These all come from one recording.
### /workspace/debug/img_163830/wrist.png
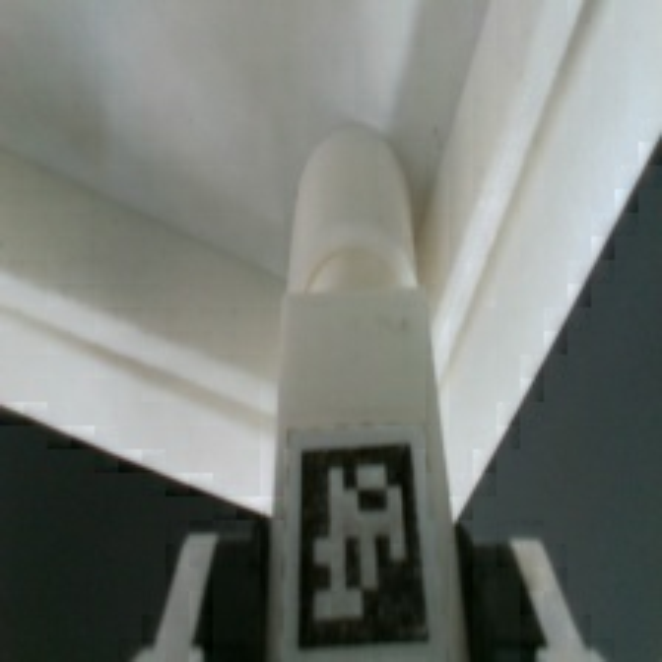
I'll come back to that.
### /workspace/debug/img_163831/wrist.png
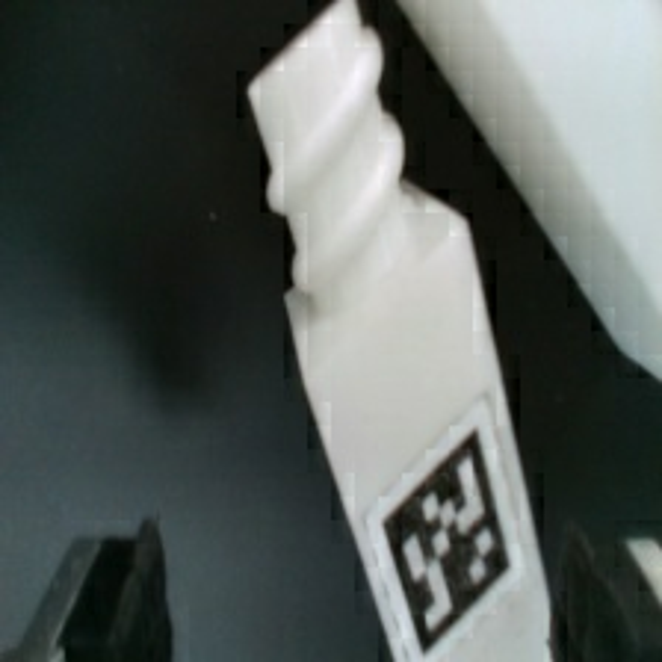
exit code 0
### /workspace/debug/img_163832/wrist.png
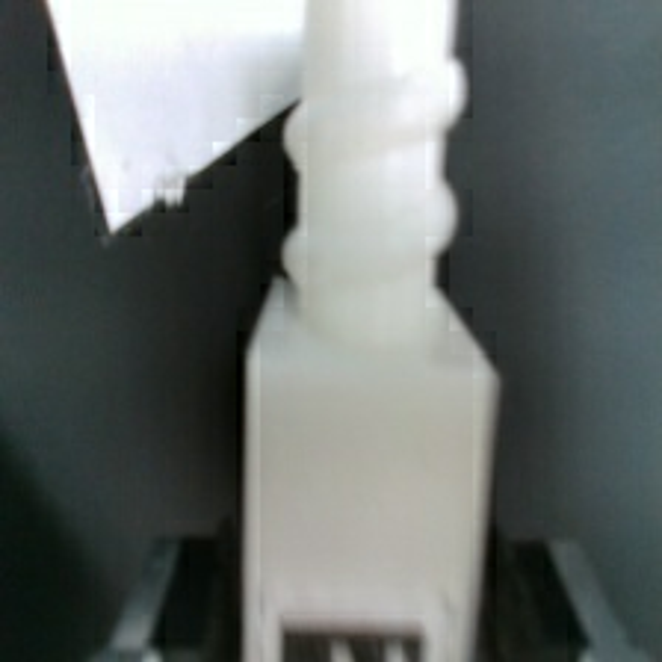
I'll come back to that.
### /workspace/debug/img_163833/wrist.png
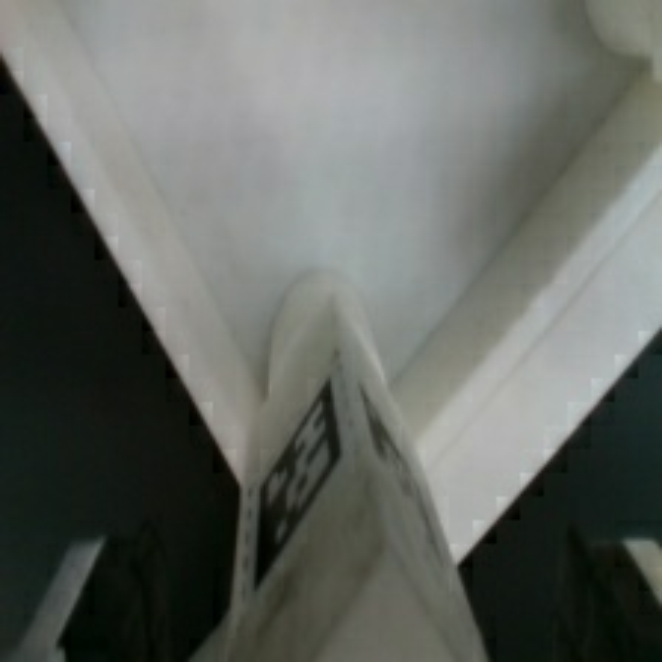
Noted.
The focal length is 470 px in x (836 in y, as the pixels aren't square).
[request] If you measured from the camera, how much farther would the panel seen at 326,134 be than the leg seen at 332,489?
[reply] 6.3 centimetres
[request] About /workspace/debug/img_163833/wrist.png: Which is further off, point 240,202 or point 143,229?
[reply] Point 240,202
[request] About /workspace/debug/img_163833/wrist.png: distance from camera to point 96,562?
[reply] 7.4 centimetres
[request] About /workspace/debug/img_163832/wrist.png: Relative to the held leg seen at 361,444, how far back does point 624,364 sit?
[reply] 3.4 centimetres
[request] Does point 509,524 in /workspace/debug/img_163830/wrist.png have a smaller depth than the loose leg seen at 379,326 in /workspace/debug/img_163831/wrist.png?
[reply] Nope
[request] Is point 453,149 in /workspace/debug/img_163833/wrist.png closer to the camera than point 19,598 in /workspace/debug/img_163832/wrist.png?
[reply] Nope
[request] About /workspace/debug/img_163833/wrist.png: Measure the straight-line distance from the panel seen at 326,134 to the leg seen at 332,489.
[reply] 7.9 centimetres
